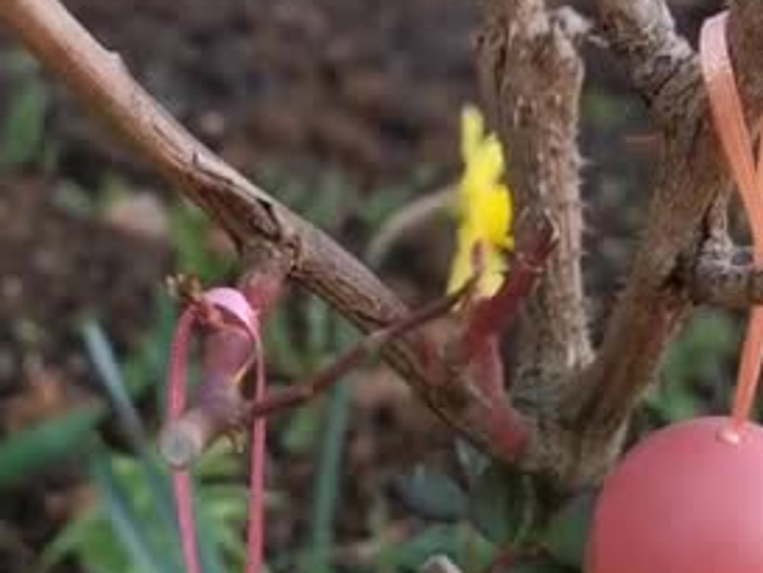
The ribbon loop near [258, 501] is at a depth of 63.1 cm.
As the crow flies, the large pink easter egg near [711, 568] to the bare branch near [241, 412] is 12.5 cm.
